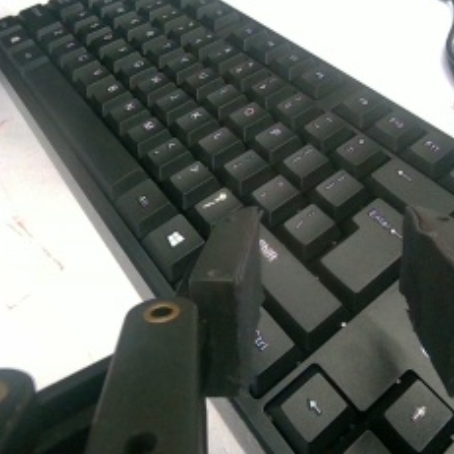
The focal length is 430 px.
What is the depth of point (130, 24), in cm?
24.2
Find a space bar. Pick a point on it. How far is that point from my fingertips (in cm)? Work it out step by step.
Where the fingertips would meet: pixel (327, 242), depth ≈ 11.2 cm
Space bar: pixel (113, 168), depth ≈ 17.4 cm
Forward = object depth − fingertip depth = 17.4 − 11.2 = 6.2 cm
Right of the fingertips ≈ -8.3 cm
Down from the fingertips ≈ -2.7 cm
Total distance = √(forward² + right² + down²) = √(6.2² + (-8.3)² + (-2.7)²) = 10.7 cm
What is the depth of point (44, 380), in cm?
13.9
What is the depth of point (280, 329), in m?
0.126
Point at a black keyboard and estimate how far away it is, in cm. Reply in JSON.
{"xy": [203, 122], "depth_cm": 18.4}
